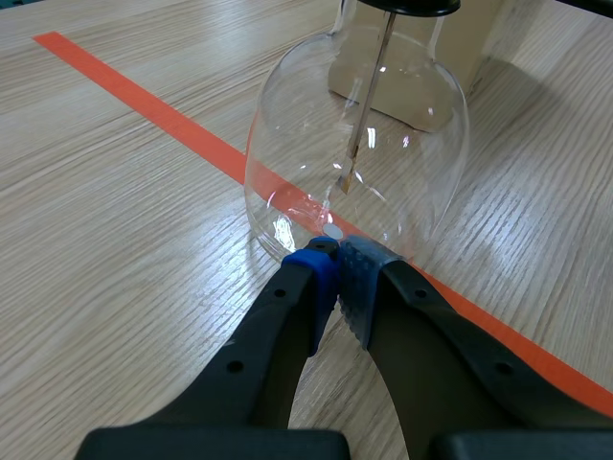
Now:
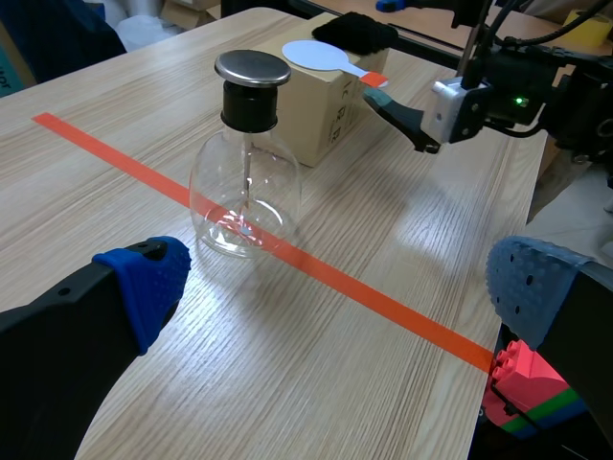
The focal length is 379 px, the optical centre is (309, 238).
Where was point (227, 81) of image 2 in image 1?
out of view
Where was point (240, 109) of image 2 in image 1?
out of view
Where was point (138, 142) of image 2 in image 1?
[174, 79]
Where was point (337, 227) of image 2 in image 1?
[485, 238]
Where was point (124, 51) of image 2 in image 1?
out of view
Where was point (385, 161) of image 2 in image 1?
[544, 137]
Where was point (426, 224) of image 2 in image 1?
out of view
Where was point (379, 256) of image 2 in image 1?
[566, 299]
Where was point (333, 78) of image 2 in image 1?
out of view
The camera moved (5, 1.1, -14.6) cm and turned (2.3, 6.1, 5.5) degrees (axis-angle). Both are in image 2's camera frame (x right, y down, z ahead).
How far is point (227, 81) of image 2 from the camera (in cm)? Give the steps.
In image 1: out of view, so can't triangulate
Depth by eye ≈ 24.4 cm
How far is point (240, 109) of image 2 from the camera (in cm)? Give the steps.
In image 1: out of view, so can't triangulate
Depth by eye ≈ 25.1 cm
